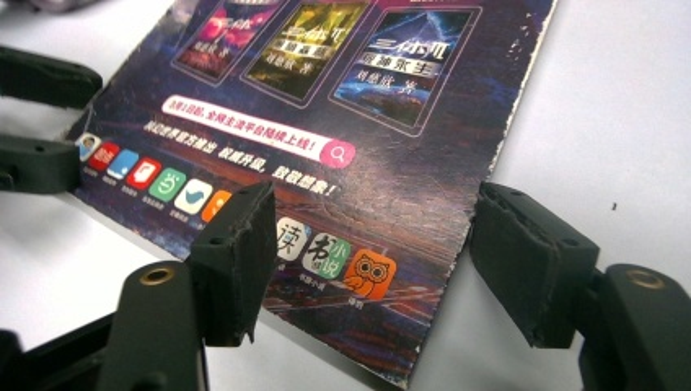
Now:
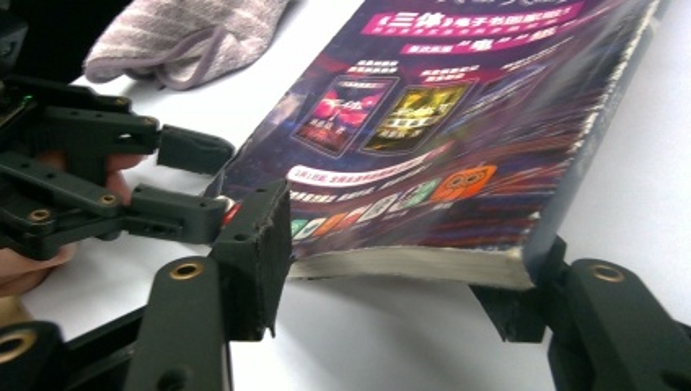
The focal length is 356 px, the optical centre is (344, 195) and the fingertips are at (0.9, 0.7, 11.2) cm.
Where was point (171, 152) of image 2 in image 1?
[11, 79]
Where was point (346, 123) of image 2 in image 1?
[231, 44]
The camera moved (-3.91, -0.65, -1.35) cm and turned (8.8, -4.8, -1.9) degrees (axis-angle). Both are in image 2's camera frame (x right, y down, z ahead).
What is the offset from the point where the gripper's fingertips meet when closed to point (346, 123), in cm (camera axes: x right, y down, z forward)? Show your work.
Same point in image 1: (231, 44)
Lens distortion: small
Without the rotation = (231, 44) rotated by (-8.8, 4.8, 1.9) degrees = (272, 105)
Disparity in x = 272 - 346 = -74 px
Pixels from centre = 272 - 344 = -72 px
Depth = (focal length * move right - pixels from centre * move ahead) / disparity = (356 * (-3.91) - (-72) * (-1.35)) / (-74) = (-1391.96 - 97.2) / (-74) = -1489.16 / (-74) = 20.1 cm
Right of the camera = (x - centre x) * depth / focal length = (346 - 344) * 20.1 / 356 = 0.1 cm
Down from the camera = (y - centre y) * depth / focal length = (123 - 195) * 20.1 / 356 = -4.1 cm
Offset = (right, down, depth) - fingertips = (0.1, -4.1, 20.1) - (0.9, 0.7, 11.2) = (-0.8, -4.8, 8.9) cm
Would the fingertips close on that exact spot? no
